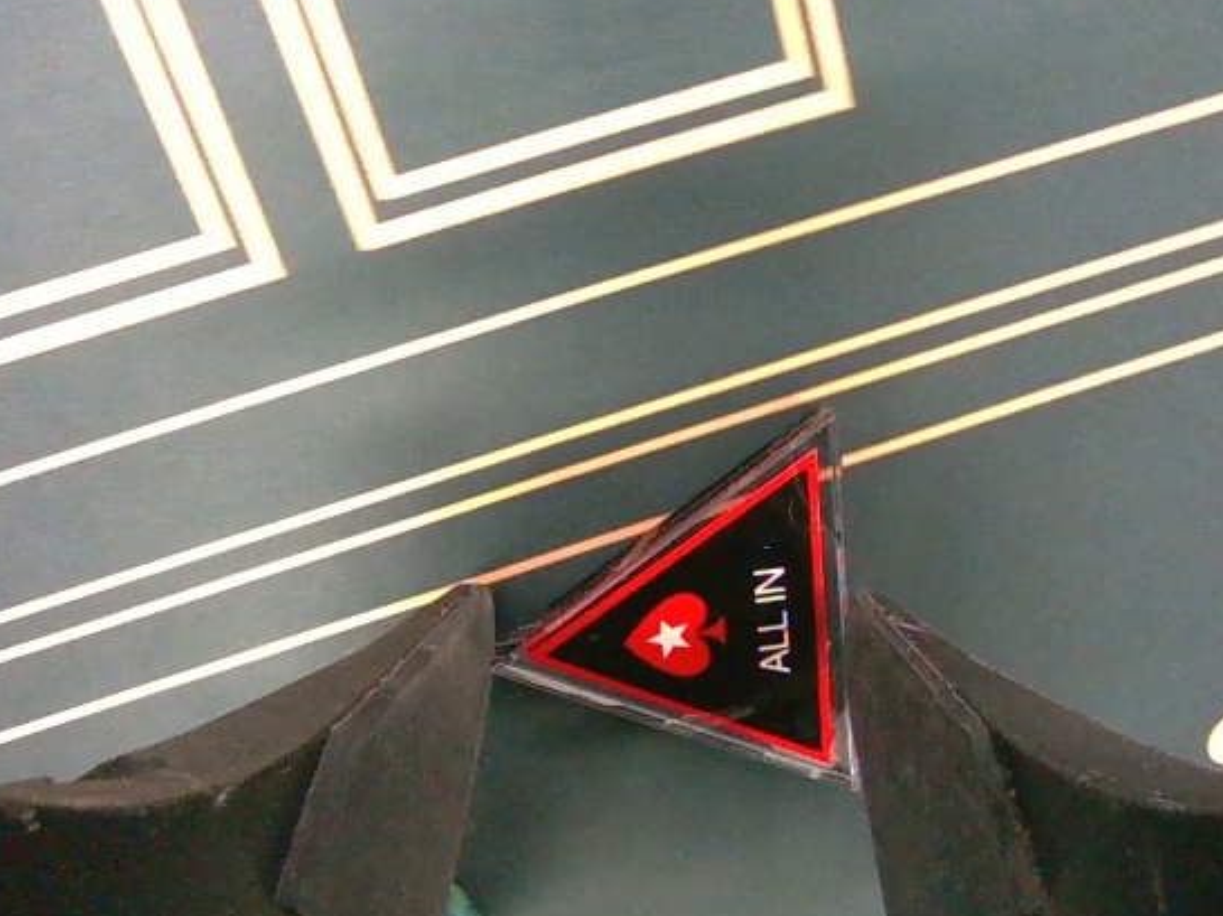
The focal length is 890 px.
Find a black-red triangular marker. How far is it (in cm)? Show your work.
Location: (704, 634)
Edge pixels: (556, 605), (842, 593)
Apparent span = √((842 − 556)² + (605 − 593)²) = 286 px
True span ≈ 4.8 cm
Distance from the camera = focal length × true span ÷ apparent span = 890 × 4.8 ÷ 286 = 14.9 cm
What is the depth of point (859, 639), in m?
0.14
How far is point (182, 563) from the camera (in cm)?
14.1
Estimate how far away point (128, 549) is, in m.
0.14
